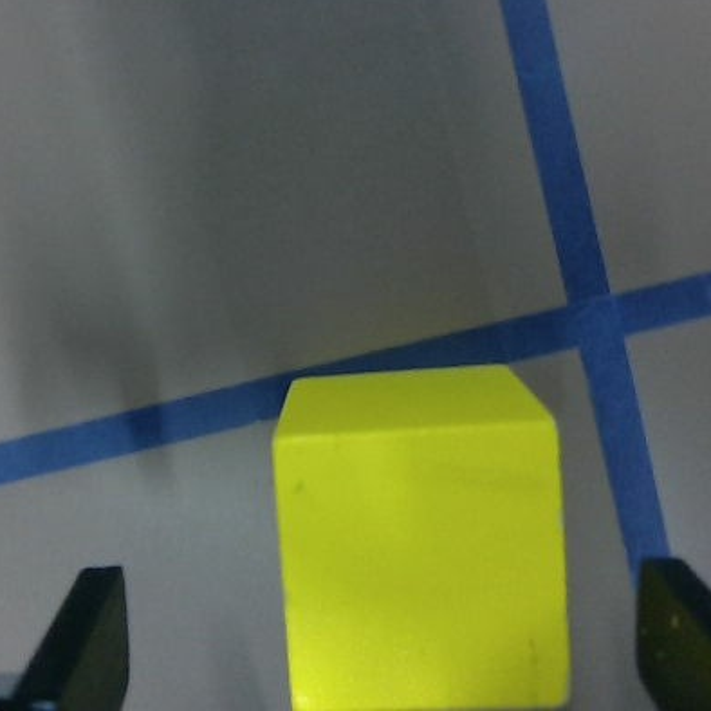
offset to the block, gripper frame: Right by 0.7 cm / up by 2.1 cm / back by 1.3 cm
